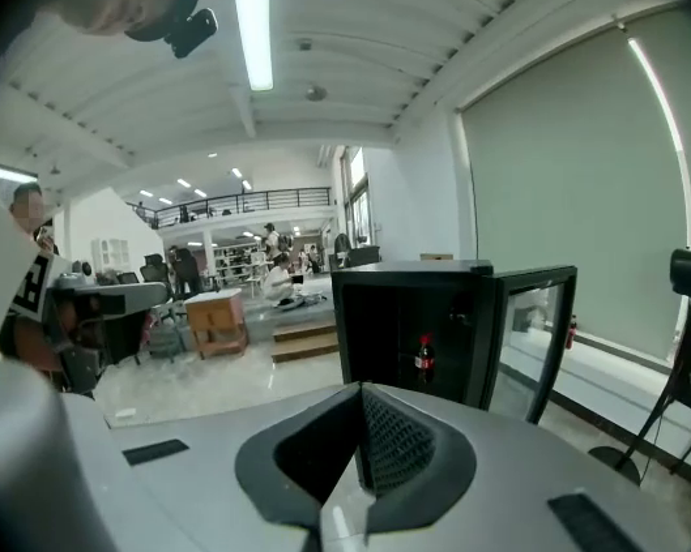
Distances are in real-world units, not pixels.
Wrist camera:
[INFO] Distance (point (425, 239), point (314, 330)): 5.7 ft
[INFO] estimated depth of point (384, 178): 9.9 ft
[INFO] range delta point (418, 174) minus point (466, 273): 6.1 ft
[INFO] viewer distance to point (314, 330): 7.7 ft
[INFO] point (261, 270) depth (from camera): 13.9 ft
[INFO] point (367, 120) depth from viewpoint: 7.5 ft
